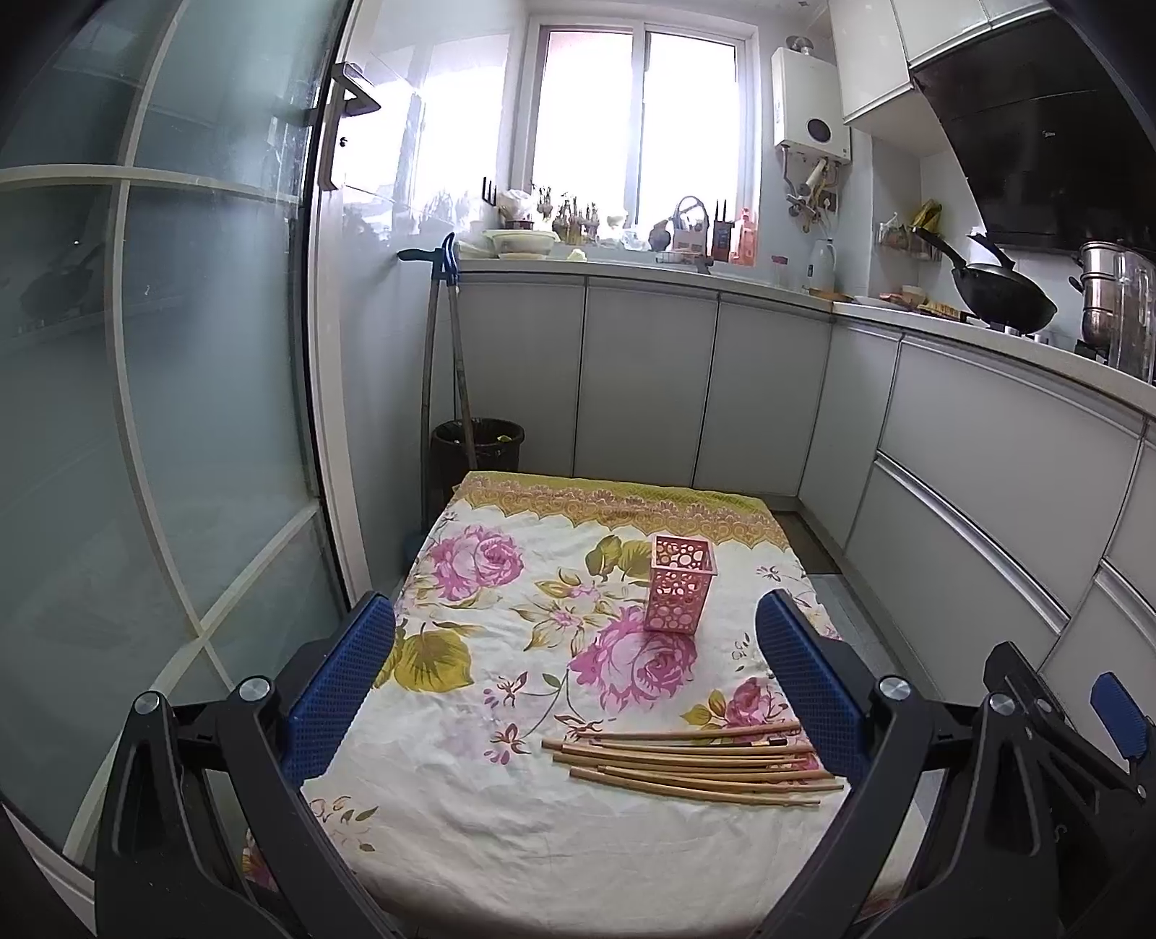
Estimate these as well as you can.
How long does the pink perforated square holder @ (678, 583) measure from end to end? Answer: I'd say 125 millimetres.
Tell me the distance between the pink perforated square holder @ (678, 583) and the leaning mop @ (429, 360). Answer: 710 millimetres or so.
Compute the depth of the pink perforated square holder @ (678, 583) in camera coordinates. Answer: Its depth is about 496 millimetres.
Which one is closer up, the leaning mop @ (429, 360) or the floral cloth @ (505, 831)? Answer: the floral cloth
